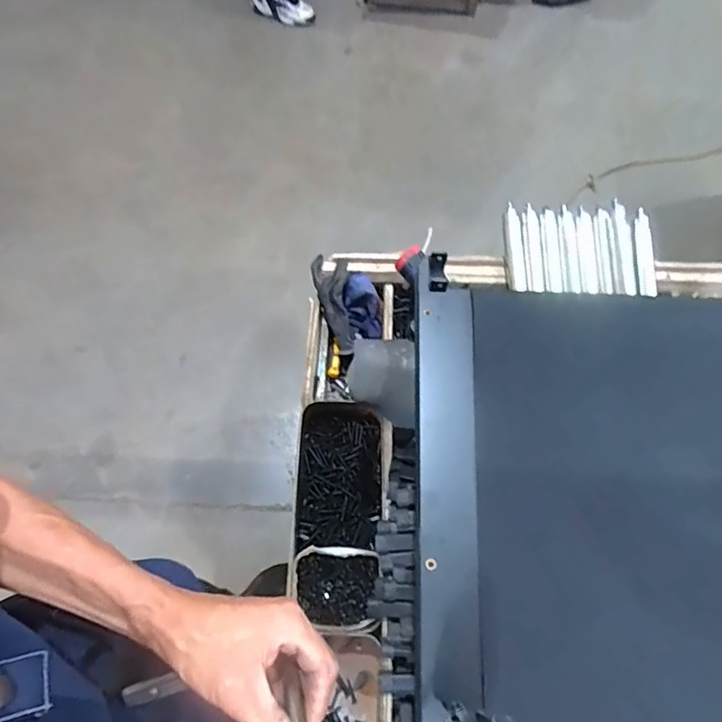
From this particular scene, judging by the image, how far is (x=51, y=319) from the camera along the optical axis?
66.60 inches

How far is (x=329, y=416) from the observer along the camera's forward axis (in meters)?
0.812

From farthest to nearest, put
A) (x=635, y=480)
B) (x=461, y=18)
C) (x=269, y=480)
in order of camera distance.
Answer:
(x=461, y=18) → (x=269, y=480) → (x=635, y=480)

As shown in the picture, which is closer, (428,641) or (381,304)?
(428,641)

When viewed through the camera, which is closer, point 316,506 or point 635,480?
point 635,480

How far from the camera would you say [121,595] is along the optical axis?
1.170ft

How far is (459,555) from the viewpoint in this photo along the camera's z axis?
1.538 ft

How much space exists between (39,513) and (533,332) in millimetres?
477

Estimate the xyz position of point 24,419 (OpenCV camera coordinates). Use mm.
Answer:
(-975, 170, 1489)

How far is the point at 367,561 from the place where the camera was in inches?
28.62

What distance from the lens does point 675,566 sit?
47.7 cm

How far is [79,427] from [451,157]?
1.474 metres

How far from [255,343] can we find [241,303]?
0.211 m

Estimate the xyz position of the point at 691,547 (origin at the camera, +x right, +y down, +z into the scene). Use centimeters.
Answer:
(30.7, 17.3, 47.7)

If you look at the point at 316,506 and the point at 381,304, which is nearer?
the point at 316,506

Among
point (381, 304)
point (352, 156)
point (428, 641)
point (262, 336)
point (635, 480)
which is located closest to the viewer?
point (428, 641)

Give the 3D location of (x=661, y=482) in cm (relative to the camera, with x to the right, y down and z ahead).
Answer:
(29.3, 11.8, 50.0)

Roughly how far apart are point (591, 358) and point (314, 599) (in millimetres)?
487

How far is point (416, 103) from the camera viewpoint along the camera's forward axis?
71.99 inches

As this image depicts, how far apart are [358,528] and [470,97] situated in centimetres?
169.0

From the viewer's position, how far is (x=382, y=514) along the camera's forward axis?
724 mm

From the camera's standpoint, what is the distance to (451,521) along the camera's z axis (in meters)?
0.485

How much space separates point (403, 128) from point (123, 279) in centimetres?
108.4
